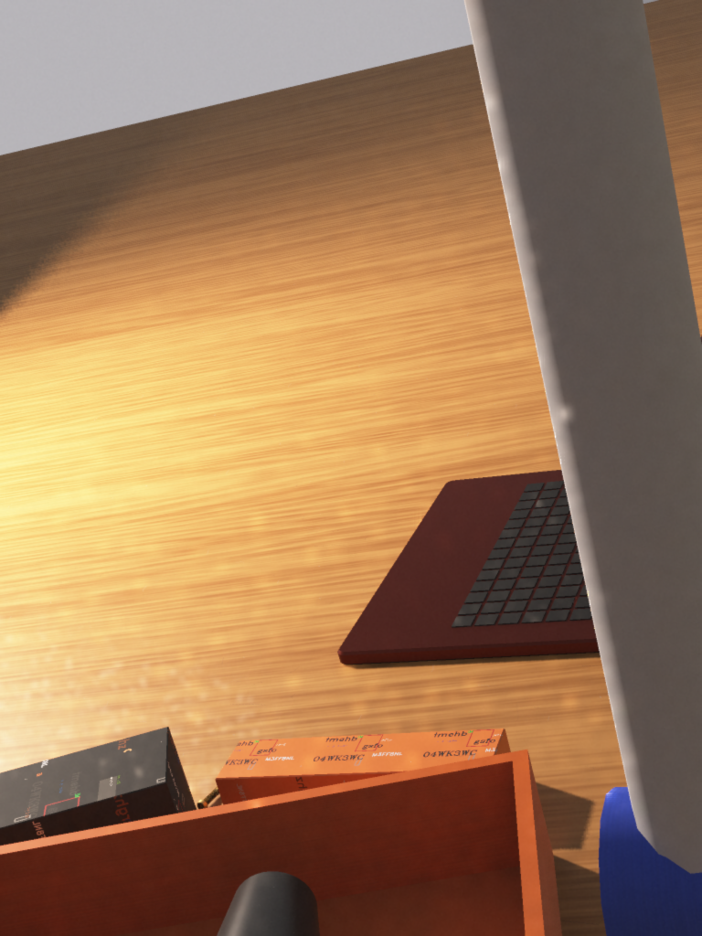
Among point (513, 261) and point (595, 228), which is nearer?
point (595, 228)

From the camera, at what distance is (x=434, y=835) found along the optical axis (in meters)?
0.89

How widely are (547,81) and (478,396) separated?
1264 mm

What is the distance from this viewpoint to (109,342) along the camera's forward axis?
7.822ft

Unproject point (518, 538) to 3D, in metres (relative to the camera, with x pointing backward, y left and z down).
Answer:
(-1.289, -0.144, 0.061)

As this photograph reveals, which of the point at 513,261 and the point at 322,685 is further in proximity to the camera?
the point at 513,261

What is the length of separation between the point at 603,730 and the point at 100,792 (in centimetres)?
33.4

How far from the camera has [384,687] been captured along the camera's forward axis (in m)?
1.14

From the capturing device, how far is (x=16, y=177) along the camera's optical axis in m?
4.74

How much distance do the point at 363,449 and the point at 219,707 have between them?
20.36 inches

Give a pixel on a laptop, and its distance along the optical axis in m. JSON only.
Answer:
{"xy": [482, 579], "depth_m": 1.233}

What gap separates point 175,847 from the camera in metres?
0.90

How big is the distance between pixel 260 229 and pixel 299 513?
1520mm

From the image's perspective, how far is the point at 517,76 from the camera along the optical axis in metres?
0.44

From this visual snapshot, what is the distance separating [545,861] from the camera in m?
0.82

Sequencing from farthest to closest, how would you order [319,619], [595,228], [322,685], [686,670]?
[319,619] → [322,685] → [686,670] → [595,228]

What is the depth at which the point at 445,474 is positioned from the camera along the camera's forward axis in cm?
150.3

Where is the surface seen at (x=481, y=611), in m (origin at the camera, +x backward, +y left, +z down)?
(-1.185, -0.103, 0.113)
